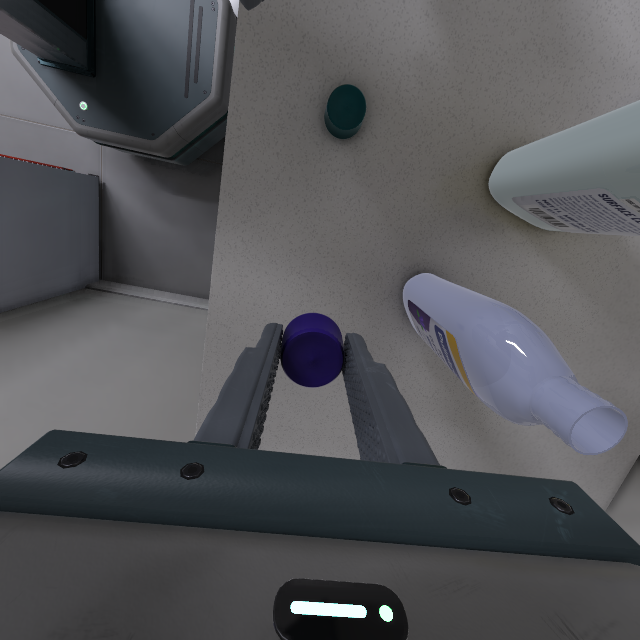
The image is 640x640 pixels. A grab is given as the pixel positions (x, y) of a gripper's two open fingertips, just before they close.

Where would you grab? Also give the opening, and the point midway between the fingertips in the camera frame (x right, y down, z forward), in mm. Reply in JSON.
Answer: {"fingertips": [[315, 105], [371, 127]], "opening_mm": 57, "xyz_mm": [23, -197, 303]}

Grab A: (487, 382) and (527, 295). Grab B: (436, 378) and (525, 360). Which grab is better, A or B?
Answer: B

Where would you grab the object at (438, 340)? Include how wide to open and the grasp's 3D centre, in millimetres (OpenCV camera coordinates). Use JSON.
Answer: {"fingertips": [[443, 372], [482, 282]], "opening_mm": 90, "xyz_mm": [129, 8, 285]}

